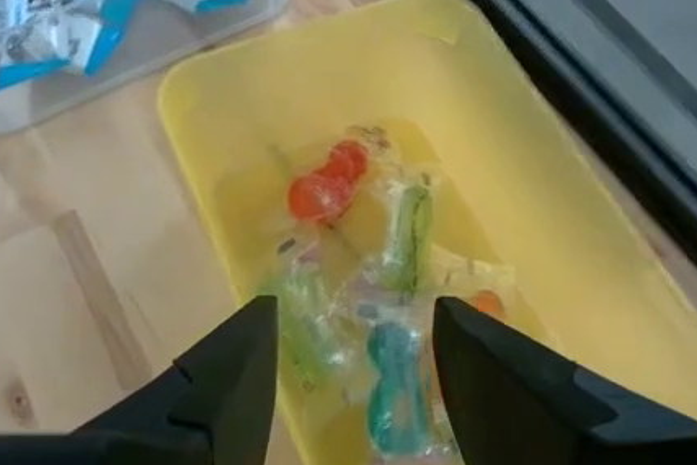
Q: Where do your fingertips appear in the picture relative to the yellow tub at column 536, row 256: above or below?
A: Below
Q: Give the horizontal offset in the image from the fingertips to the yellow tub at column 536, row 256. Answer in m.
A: Right 0.079 m
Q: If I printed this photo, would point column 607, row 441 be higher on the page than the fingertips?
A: No
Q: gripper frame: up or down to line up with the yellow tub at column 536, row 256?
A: Down
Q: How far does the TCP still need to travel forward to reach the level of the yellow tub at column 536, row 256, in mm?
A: 107 mm
